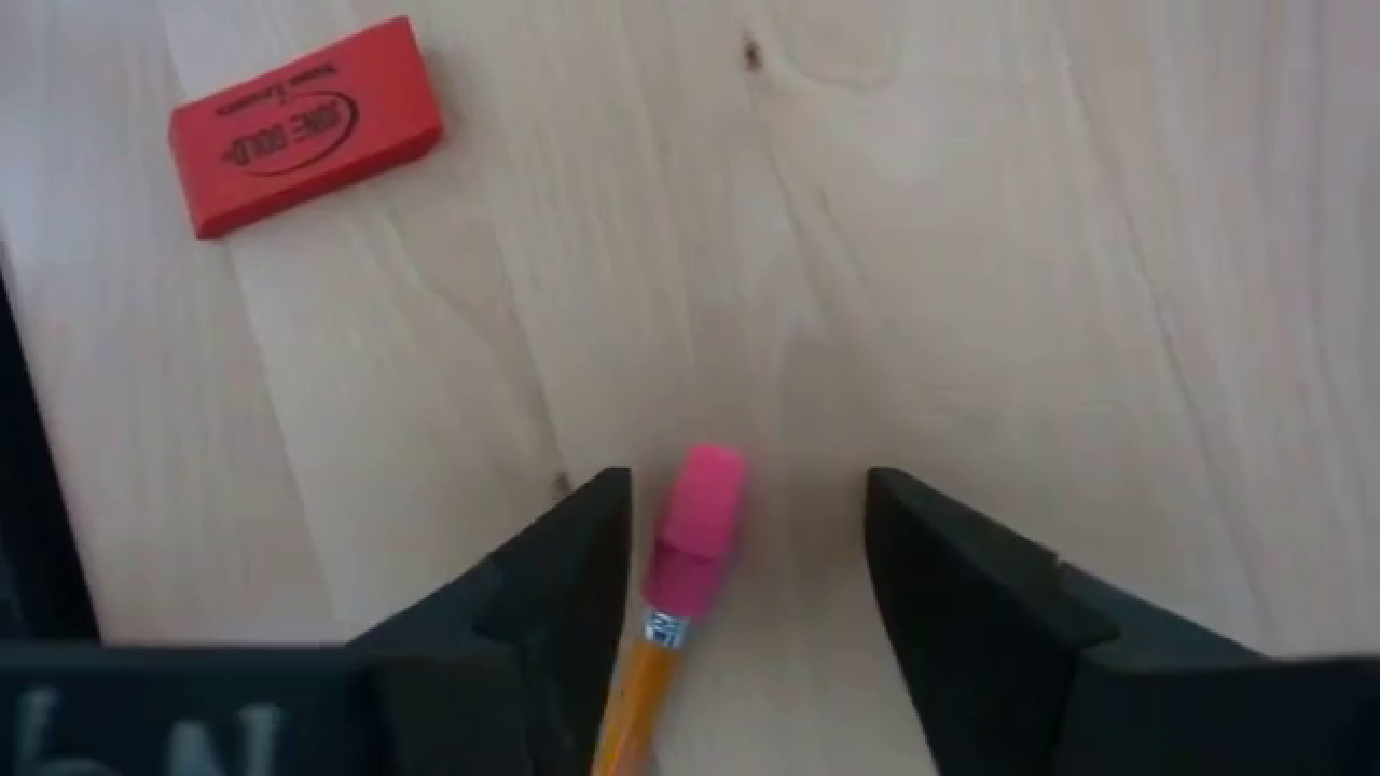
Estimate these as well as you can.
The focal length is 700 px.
1. how far away is the pencil from the camera in this shot
10.5 cm
2. Quick one: is the red eraser under 0.8 cm wide? Answer yes or no.
No
